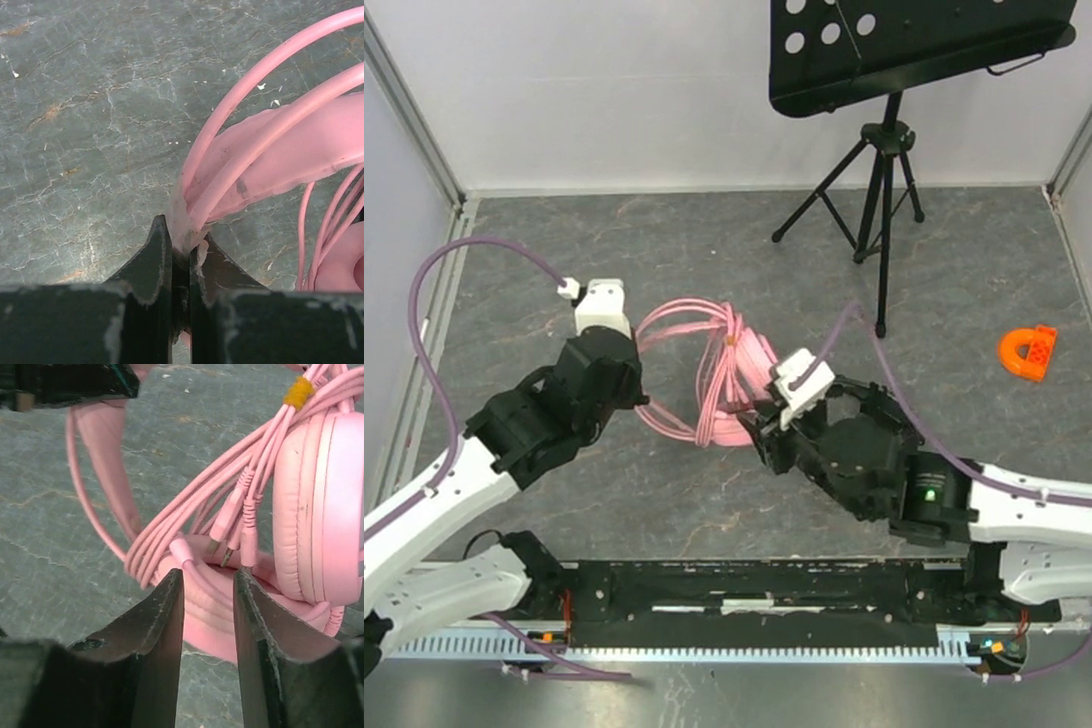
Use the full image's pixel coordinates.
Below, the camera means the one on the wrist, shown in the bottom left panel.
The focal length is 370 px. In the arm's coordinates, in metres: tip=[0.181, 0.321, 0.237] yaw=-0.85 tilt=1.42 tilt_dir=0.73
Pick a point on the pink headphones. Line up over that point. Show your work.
Pink headphones: at (329, 507)
Spot straight below the gripper: (213, 602)
Gap right in the picture ≈ 0.052 m
Gap up in the picture ≈ 0.029 m
Picture right, in the arm's axes = (cos(yaw), sin(yaw)) = (cos(-0.85), sin(-0.85)) = (0.660, -0.751)
Picture up, in the arm's axes = (-sin(yaw), cos(yaw)) = (0.751, 0.660)
Move = gap right · picture right + gap up · picture up = 0.052 · (0.660, -0.751) + 0.029 · (0.751, 0.660) = (0.056, -0.020) m
Target = tip + move = (0.181, 0.321) + (0.056, -0.020) = (0.237, 0.301) m
Length of the move = √(0.056² + (-0.020)²) = 0.059 m
Already lined up (within 0.02 m)? 0.059 ≥ 0.02, so no
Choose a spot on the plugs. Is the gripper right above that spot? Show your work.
Plugs: at (238, 541)
Spot straight below the gripper: (213, 602)
Gap right in the picture ≈ 0.013 m
Gap up in the picture ≈ 0.028 m
Picture right, in the arm's axes = (cos(yaw), sin(yaw)) = (cos(-0.85), sin(-0.85)) = (0.660, -0.751)
Picture up, in the arm's axes = (-sin(yaw), cos(yaw)) = (0.751, 0.660)
Move = gap right · picture right + gap up · picture up = 0.013 · (0.660, -0.751) + 0.028 · (0.751, 0.660) = (0.030, 0.009) m
Target = tip + move = (0.181, 0.321) + (0.030, 0.009) = (0.211, 0.330) m
Length of the move = √(0.030² + 0.009²) = 0.031 m
Lined up (within 0.02 m)? 0.031 ≥ 0.02, so no
